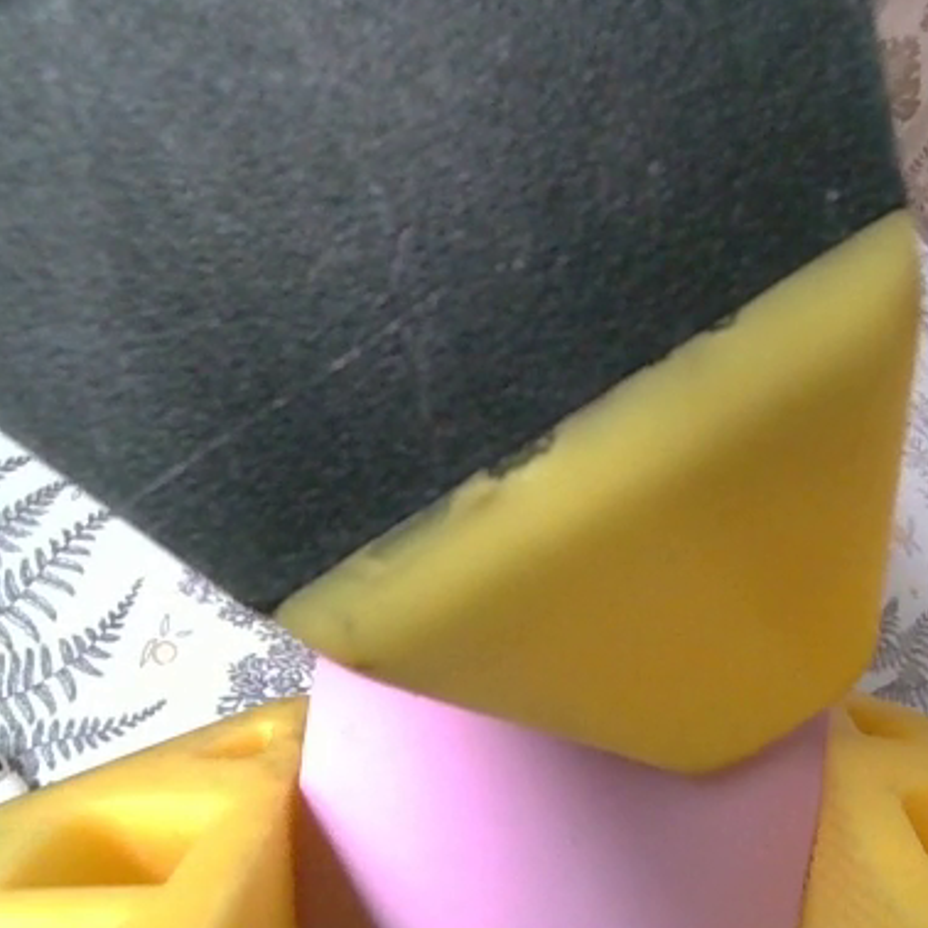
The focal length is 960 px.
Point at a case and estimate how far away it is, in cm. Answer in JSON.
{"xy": [529, 843], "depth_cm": 7.2}
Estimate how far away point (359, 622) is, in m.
0.044
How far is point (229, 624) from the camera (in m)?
0.323
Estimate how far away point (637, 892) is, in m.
0.072
